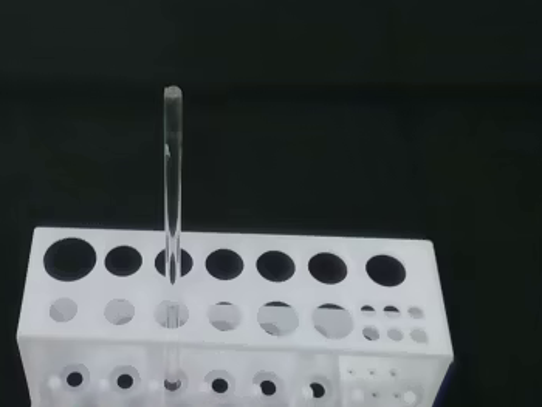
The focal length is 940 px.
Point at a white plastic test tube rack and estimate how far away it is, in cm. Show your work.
Location: (325, 356)
Opposite edges: (19, 341), (449, 341)
Span in pixels = 449 - 19 = 430 px
Real span ≈ 22.5 cm
Depth = focal length * real span / span in pixels = 940 * 22.5 / 430 = 49.2 cm
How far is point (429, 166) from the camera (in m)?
0.682
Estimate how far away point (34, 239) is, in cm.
54.6
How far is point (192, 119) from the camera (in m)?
0.719
